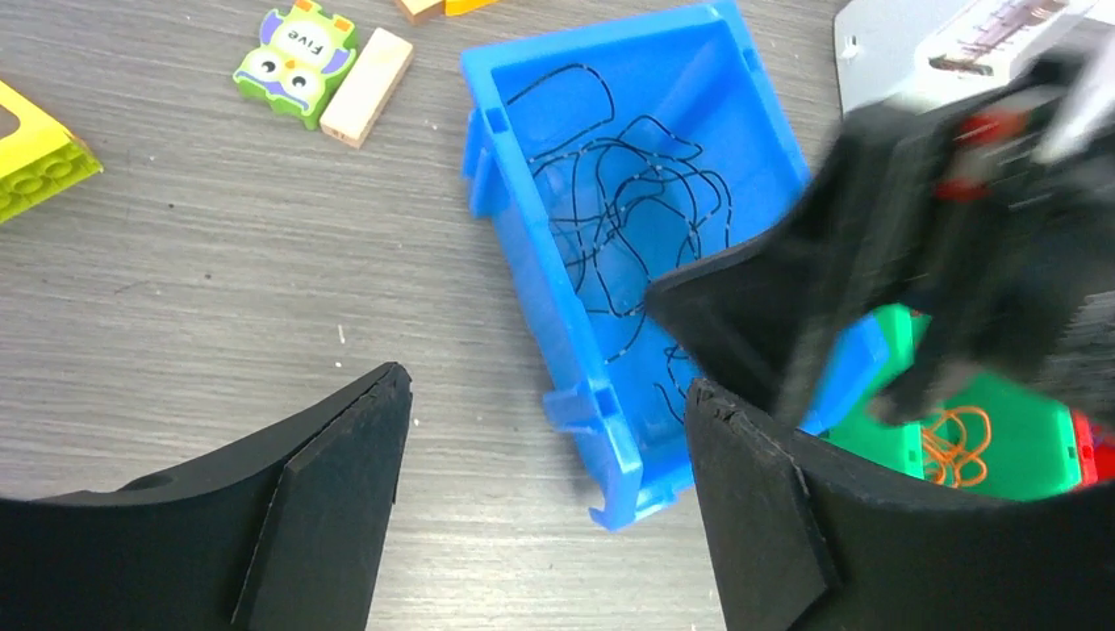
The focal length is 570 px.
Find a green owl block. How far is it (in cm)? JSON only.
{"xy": [292, 72], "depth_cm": 33.2}
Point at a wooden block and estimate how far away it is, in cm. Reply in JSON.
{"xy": [384, 58], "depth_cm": 34.9}
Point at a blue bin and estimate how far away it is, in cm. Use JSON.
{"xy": [637, 170], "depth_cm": 38.2}
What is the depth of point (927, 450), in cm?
38.5
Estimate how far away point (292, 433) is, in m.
0.10
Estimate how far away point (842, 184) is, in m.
0.13
